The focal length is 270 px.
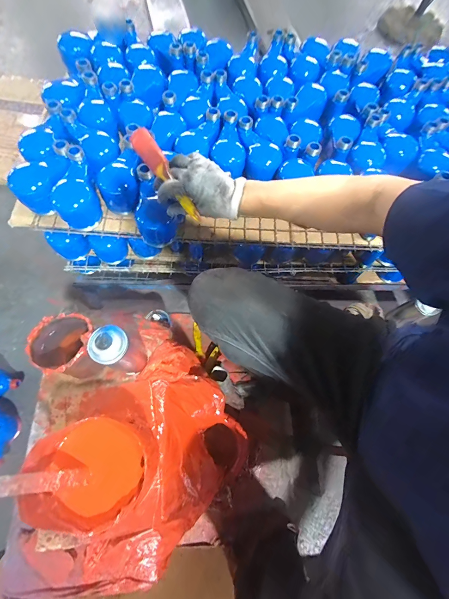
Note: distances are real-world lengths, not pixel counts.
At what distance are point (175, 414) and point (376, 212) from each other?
0.54 metres

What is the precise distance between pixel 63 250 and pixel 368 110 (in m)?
0.83

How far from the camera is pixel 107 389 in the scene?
568mm

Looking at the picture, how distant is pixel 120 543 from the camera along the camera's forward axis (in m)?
0.48

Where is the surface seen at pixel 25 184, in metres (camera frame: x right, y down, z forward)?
(-0.410, -0.237, 0.564)

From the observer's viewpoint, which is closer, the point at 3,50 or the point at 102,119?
the point at 102,119

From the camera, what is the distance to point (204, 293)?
0.46 metres

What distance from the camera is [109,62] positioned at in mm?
725

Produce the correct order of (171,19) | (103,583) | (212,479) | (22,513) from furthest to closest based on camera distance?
(171,19), (212,479), (103,583), (22,513)

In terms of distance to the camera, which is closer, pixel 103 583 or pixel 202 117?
pixel 103 583

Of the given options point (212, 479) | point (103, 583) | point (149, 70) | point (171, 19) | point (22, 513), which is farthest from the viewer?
point (171, 19)

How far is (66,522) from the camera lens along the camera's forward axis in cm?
41.1

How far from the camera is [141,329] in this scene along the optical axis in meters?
0.63

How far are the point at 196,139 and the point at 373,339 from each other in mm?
586

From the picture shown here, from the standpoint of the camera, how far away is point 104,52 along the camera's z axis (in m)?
0.74

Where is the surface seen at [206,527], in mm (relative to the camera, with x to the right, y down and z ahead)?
(-45, 568, 683)

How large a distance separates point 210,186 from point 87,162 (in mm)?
331

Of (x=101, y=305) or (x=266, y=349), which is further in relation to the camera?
(x=101, y=305)

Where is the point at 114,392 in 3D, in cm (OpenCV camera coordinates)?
(-22.6, 19.1, 56.3)

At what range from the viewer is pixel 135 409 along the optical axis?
0.55 m

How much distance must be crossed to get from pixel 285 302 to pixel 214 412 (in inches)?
14.02

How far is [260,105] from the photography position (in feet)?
2.26

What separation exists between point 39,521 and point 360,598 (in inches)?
17.19
